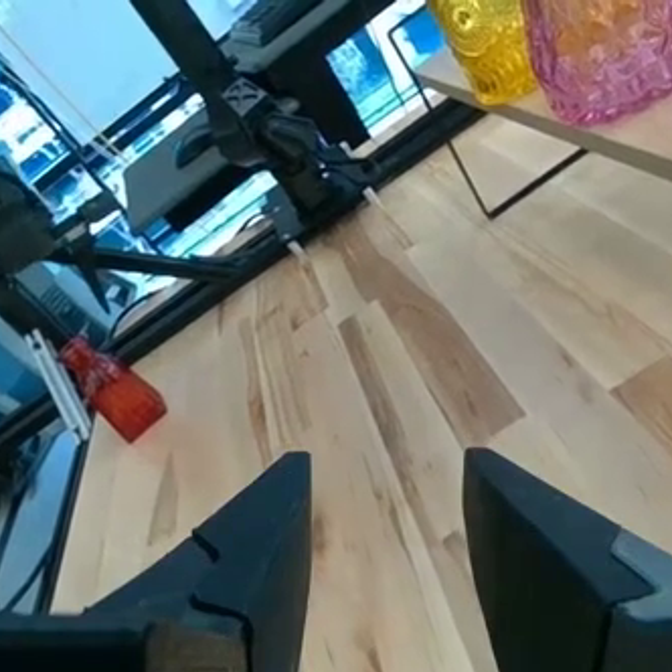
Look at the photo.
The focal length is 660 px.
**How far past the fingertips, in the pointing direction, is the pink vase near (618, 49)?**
~7.8 in

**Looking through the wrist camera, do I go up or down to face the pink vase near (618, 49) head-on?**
up

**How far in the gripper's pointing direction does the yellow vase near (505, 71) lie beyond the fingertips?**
~11.3 in

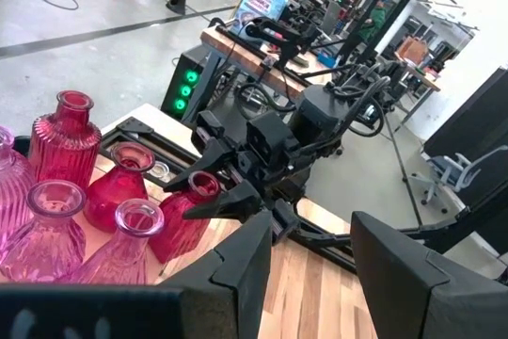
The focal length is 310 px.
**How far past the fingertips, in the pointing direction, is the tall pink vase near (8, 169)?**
~5.0 in

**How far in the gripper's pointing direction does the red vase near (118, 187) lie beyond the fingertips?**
~8.5 in

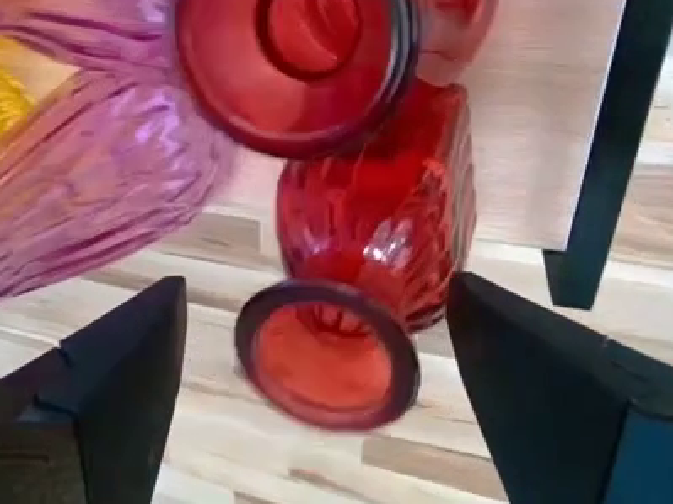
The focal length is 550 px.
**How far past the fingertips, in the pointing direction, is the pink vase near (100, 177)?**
~2.3 in

